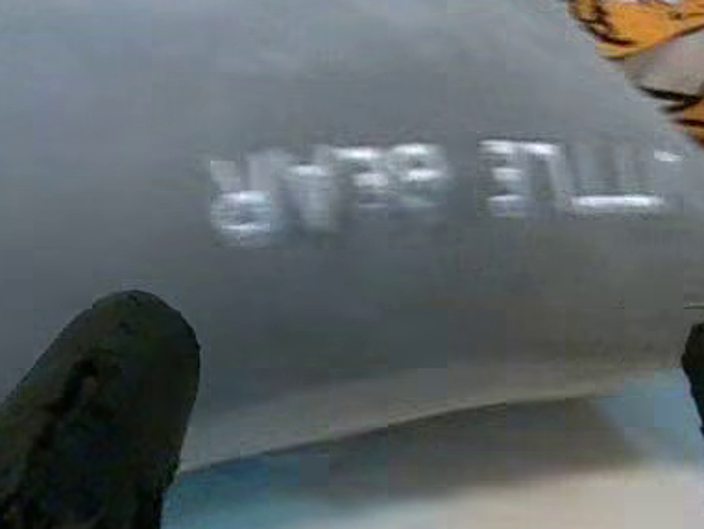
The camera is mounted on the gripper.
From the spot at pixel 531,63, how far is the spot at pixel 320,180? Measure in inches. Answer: 3 inches
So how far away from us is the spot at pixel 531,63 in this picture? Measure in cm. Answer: 22 centimetres
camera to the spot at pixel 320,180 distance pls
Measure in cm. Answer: 18 centimetres
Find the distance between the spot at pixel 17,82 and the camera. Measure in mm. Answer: 183 millimetres
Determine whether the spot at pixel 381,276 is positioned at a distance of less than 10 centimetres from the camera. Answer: no
